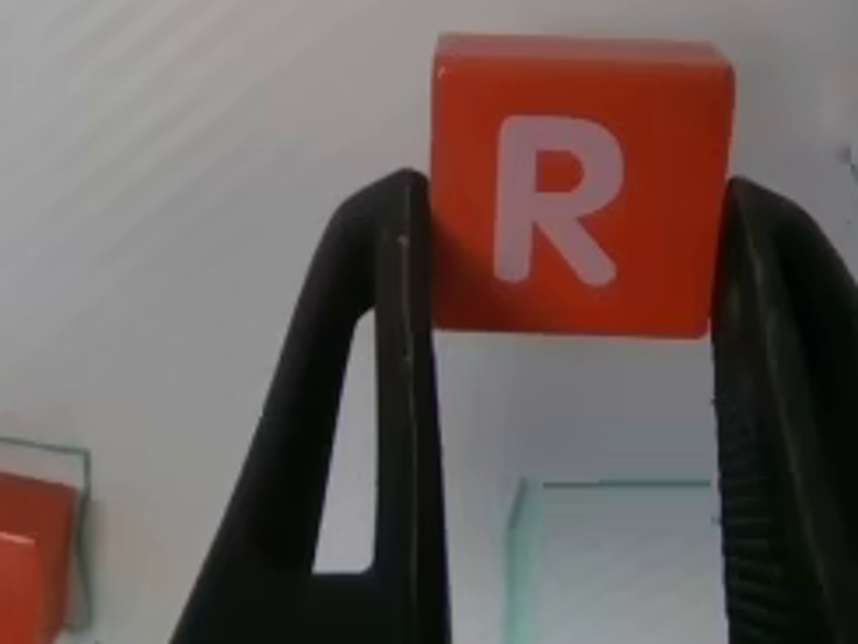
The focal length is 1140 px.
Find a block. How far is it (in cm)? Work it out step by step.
Pixel: (583, 124)
Edge pixels: (573, 330), (585, 39)
Size in pixels = sqrt((585 - 573)^2 + (330 - 39)^2) = 291 px
Actual size ≈ 3.0 cm
Depth = focal length * actual size / size in pixels = 1140 * 3.0 / 291 = 11.8 cm
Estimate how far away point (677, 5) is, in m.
0.155
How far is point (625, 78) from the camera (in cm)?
11.0
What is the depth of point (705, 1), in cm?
15.5
